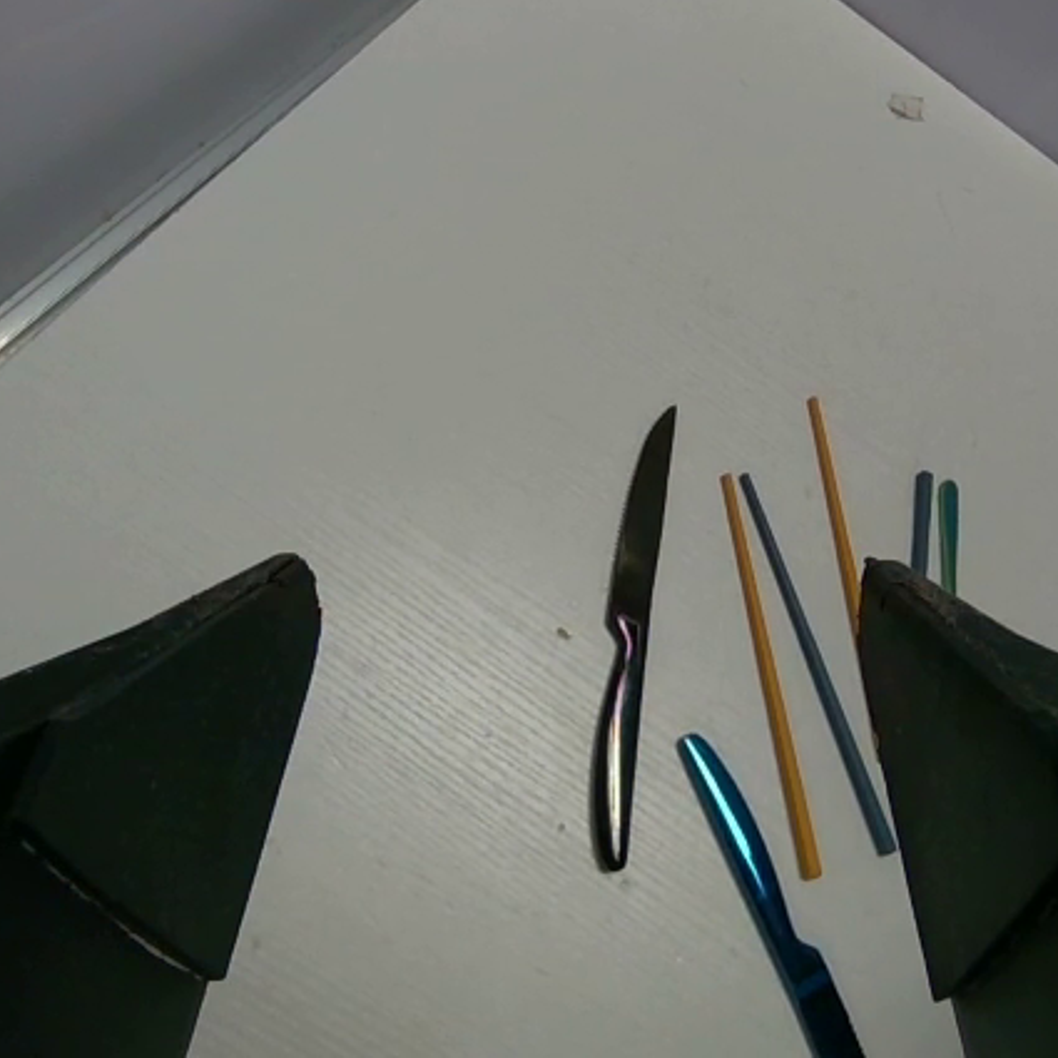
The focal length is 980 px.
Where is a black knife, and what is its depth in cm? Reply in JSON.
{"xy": [646, 499], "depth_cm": 46.4}
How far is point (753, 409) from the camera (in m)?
0.507
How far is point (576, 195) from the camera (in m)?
0.524
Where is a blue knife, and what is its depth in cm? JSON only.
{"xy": [800, 964], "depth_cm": 40.4}
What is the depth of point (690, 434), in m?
0.489
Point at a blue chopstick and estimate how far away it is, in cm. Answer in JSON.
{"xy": [822, 678], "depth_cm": 45.7}
